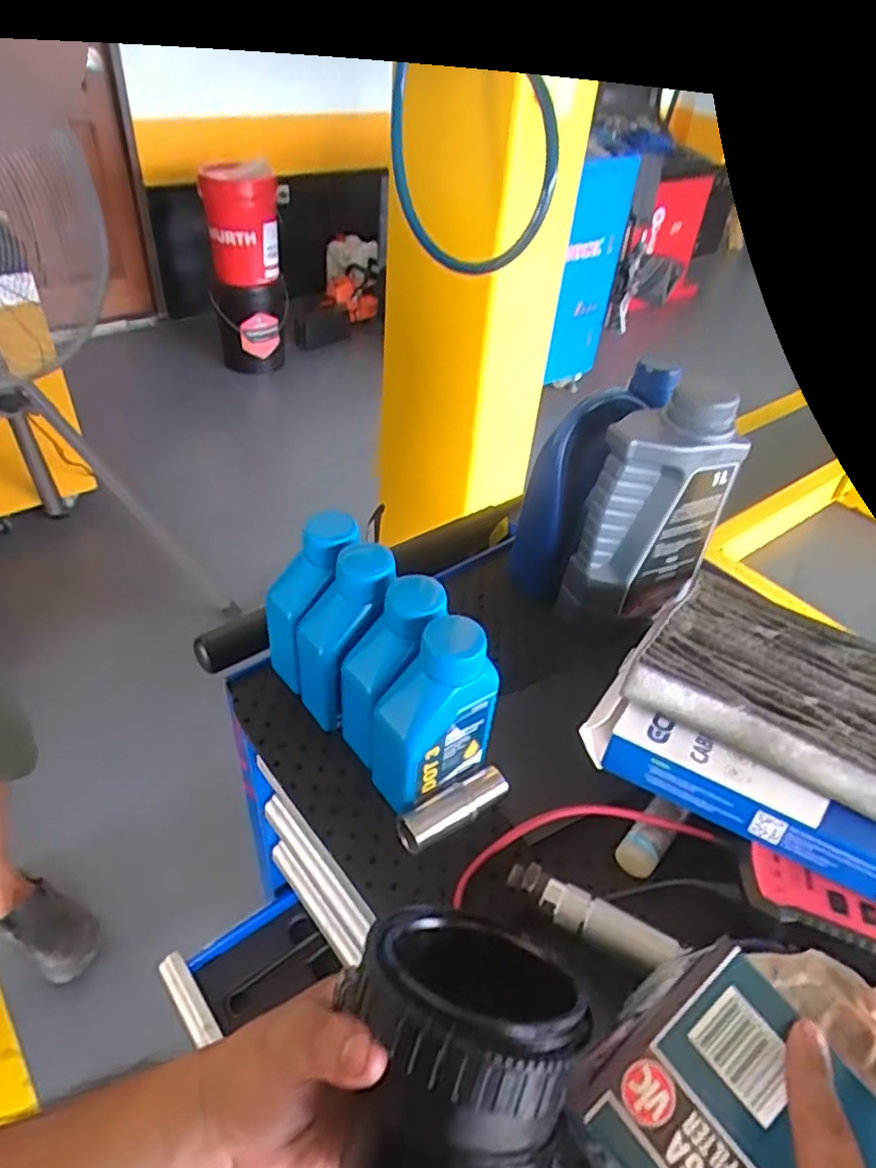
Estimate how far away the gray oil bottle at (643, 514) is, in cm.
59.0
